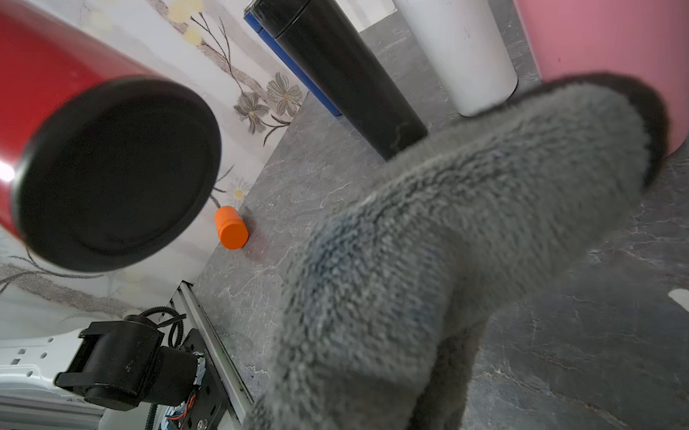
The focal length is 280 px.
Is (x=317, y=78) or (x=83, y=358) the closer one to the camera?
(x=317, y=78)

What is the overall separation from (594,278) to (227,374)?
40.6cm

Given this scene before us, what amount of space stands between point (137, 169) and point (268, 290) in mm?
367

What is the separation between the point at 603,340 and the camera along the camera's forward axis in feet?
0.56

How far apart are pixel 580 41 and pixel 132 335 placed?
476 millimetres

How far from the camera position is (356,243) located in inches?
2.08

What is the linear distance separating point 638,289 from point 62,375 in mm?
508

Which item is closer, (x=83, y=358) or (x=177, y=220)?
(x=177, y=220)

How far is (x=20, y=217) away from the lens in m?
0.06

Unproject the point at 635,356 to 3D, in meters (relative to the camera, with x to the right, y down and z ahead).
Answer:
(0.154, 0.070, 0.159)

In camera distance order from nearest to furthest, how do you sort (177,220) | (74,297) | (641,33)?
1. (177,220)
2. (641,33)
3. (74,297)

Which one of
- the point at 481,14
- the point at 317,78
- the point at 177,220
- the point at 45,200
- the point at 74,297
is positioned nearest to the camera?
the point at 45,200

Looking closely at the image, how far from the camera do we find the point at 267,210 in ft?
1.86

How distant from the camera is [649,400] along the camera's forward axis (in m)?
0.15

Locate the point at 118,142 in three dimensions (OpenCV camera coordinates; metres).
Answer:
(-0.060, -0.018, 0.073)

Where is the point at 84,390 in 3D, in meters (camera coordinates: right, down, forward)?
(-0.284, 0.178, 0.308)

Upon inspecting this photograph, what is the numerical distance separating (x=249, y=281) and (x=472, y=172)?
18.65 inches

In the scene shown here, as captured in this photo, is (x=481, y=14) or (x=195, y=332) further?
(x=195, y=332)

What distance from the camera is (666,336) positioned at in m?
0.15

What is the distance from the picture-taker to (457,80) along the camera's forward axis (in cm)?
28.0

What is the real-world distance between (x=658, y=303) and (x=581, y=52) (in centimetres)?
13.3

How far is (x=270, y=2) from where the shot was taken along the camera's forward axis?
229 millimetres

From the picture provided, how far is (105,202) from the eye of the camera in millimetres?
77
